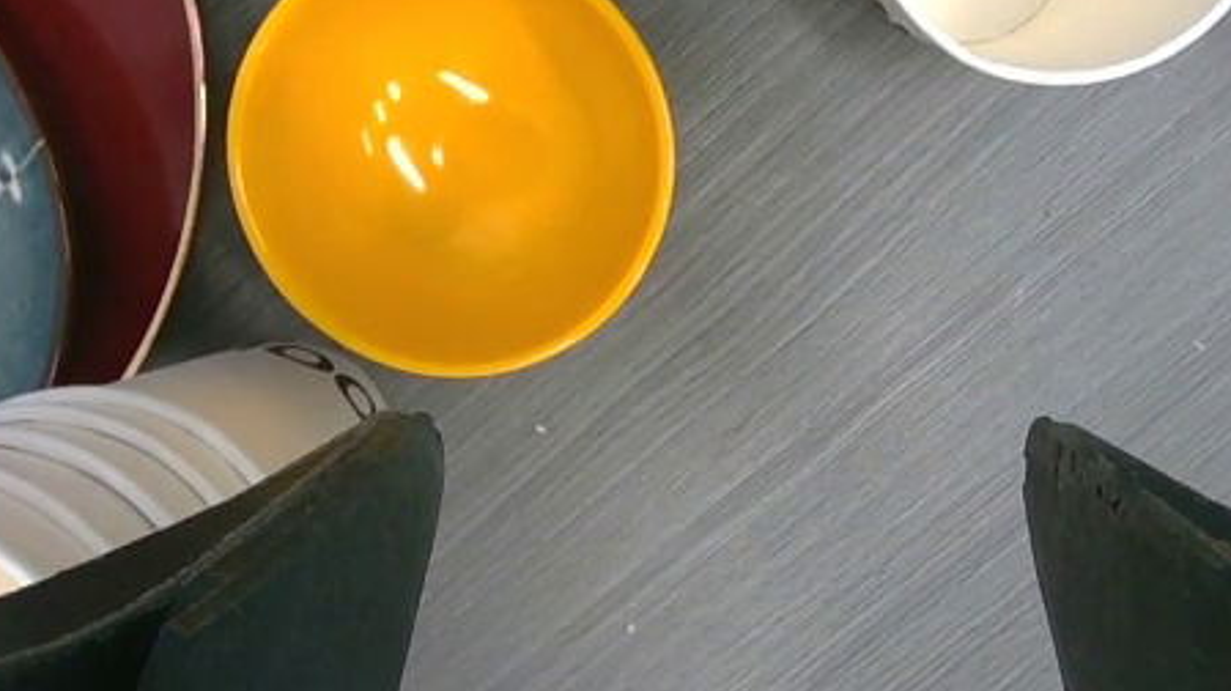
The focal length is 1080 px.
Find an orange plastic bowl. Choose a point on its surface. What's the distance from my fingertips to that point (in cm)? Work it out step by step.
Where the fingertips would meet: pixel (729, 434), depth ≈ 14.9 cm
Orange plastic bowl: pixel (456, 157), depth ≈ 30.0 cm
Forward = object depth − fingertip depth = 30.0 − 14.9 = 15.1 cm
Right of the fingertips ≈ -8.0 cm
Down from the fingertips ≈ -5.8 cm
Straight-line distance = √(forward² + right² + down²) = √(15.1² + (-8.0)² + (-5.8)²) = 18.0 cm
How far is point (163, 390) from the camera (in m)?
0.23
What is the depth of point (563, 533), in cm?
34.7
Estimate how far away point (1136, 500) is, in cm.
10.9
